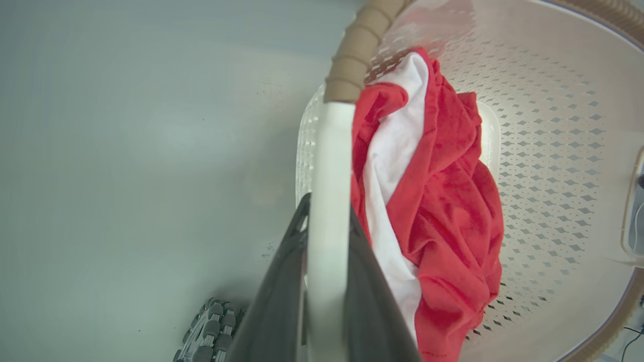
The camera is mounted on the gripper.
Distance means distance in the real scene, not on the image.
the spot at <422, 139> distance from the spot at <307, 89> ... 0.248 meters
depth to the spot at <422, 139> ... 0.150 meters
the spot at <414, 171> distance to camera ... 0.144 meters
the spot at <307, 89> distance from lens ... 0.353 meters
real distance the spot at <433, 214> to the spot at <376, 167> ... 0.051 meters
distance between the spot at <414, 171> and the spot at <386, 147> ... 0.022 meters
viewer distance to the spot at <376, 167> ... 0.142 meters
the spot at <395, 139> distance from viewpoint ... 0.144 meters
